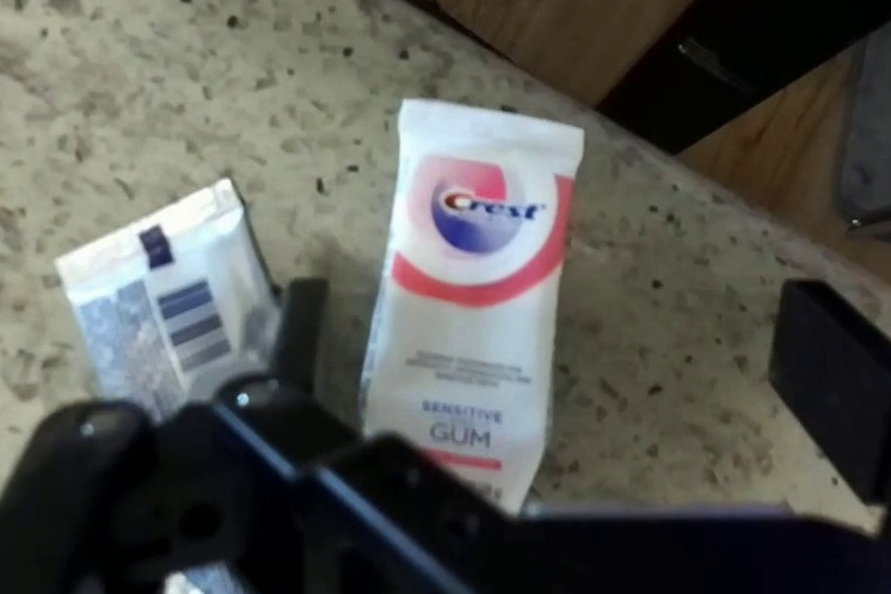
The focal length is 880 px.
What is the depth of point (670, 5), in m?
1.04
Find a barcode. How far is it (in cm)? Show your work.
Location: (191, 317)
Endpoints: (179, 288), (208, 363)
Size in pixels = sqrt((208 - 179)^2 + (363 - 288)^2) = 80 px
True size ≈ 1.5 cm
Distance = focal length * true size / size in pixels = 880 * 1.5 / 80 = 16.5 cm
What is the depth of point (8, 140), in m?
0.17
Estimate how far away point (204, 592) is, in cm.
16.1
